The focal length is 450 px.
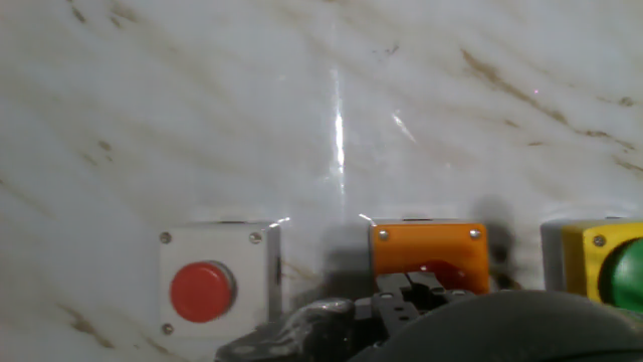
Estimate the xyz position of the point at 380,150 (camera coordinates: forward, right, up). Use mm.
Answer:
(359, 41, 27)

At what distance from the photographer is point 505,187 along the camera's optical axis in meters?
0.355

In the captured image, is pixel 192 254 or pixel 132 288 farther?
pixel 132 288

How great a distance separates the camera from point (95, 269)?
365mm

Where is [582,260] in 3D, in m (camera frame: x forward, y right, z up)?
(0.293, 0.163, -0.049)

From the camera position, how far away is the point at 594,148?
35.2cm

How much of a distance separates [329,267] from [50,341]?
0.231 metres

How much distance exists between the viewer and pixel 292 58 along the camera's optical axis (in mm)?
362

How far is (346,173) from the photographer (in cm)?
36.0

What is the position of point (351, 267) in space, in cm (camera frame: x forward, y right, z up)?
(35.9, 1.8, -6.6)

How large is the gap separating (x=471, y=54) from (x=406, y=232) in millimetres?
159

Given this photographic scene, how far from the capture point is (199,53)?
36.5 cm

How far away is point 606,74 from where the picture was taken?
1.157 feet

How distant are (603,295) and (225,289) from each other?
0.752 ft

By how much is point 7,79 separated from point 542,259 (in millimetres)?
450

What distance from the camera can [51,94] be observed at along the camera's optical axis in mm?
369

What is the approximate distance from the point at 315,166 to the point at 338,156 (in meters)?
0.019

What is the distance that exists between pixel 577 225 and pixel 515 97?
109 millimetres

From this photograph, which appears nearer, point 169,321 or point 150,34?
point 169,321

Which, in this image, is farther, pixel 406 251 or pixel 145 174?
pixel 145 174

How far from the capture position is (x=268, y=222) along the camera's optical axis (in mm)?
353
